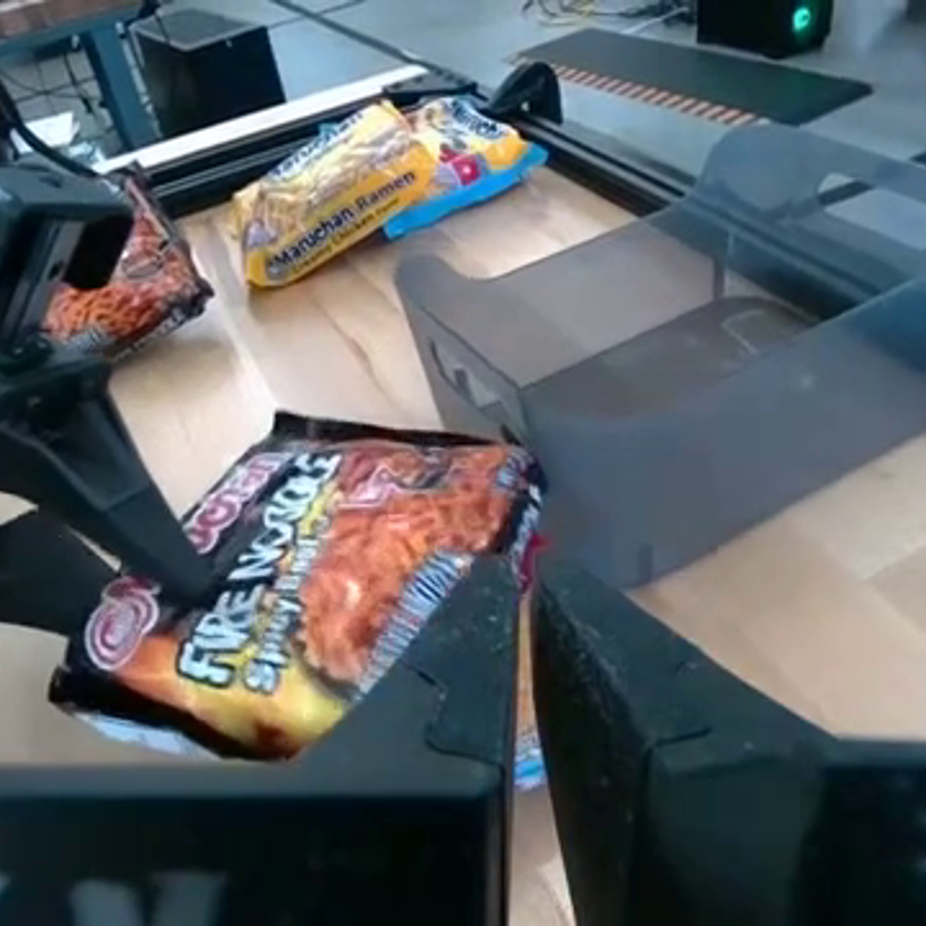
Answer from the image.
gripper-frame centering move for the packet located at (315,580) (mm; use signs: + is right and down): -41, 52
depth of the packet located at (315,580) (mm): 223
